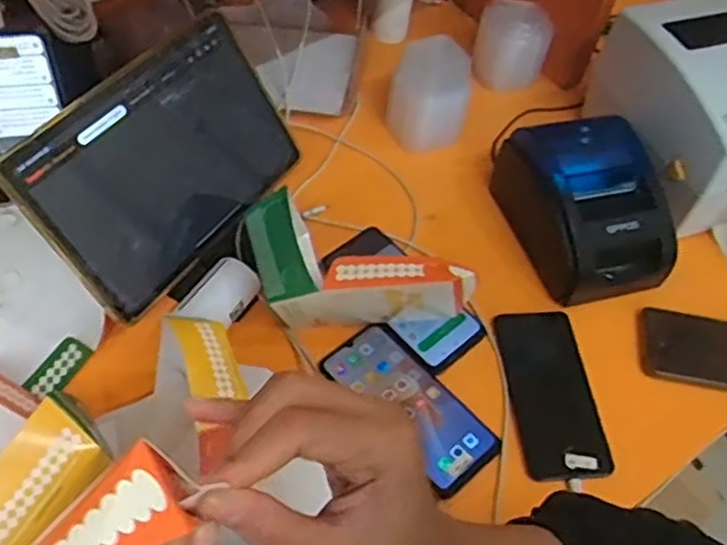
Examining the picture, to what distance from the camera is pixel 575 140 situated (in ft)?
2.346

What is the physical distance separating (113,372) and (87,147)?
0.681 ft

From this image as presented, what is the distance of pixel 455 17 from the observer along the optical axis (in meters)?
1.025

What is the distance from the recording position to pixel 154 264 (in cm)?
63.5

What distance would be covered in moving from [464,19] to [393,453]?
877mm

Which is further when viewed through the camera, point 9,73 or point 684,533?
point 9,73

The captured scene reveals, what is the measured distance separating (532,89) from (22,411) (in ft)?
2.226

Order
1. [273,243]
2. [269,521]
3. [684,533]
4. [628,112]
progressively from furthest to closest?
1. [628,112]
2. [273,243]
3. [684,533]
4. [269,521]

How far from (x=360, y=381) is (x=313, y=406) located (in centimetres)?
38.8

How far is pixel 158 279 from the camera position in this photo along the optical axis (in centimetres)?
63.8

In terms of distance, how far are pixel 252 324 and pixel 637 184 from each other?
39.6 centimetres

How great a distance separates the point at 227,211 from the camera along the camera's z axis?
689 mm

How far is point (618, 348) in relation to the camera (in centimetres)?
71.8

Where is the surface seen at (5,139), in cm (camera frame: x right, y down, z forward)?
(-36.4, -13.5, 72.4)

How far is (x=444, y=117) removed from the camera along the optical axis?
794 millimetres

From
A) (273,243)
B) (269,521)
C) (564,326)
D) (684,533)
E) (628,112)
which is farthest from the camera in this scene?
(628,112)

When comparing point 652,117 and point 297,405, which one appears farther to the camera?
point 652,117

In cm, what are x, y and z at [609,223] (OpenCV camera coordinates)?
(23.5, -4.7, 68.1)

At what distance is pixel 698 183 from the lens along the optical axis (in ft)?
2.326

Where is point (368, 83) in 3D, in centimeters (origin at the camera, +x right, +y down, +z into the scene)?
(0.6, -23.9, 90.1)

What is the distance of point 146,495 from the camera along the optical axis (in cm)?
22.9

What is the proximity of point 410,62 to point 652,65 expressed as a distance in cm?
25.1

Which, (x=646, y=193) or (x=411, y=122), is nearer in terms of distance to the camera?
(x=646, y=193)
